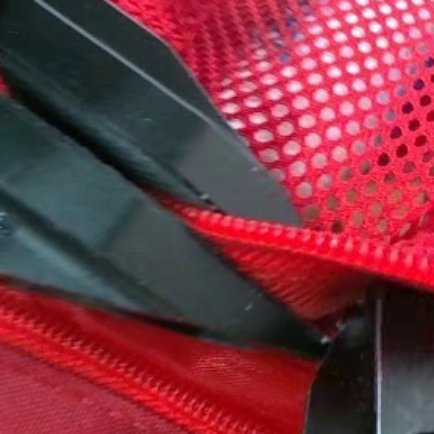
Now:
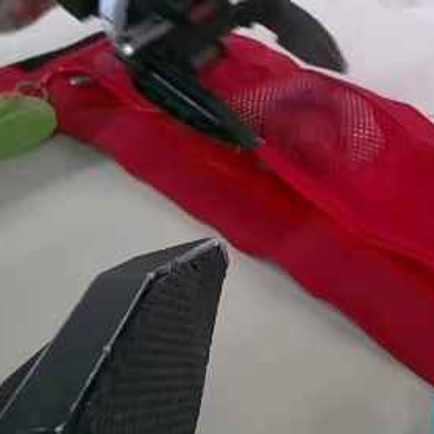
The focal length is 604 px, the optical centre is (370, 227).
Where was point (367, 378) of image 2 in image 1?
out of view
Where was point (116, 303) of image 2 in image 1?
on the gripper
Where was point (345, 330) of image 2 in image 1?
out of view
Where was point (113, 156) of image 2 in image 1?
out of view
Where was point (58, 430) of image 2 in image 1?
on the gripper
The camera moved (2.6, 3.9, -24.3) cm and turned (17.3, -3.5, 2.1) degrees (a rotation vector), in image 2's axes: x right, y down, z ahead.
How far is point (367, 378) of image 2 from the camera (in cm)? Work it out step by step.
Match in image 1: out of view, so can't triangulate
Depth ≈ 26.9 cm
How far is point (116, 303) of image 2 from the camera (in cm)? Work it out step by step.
Match in image 1: it moves with the camera, so can't triangulate
Depth ≈ 7.1 cm
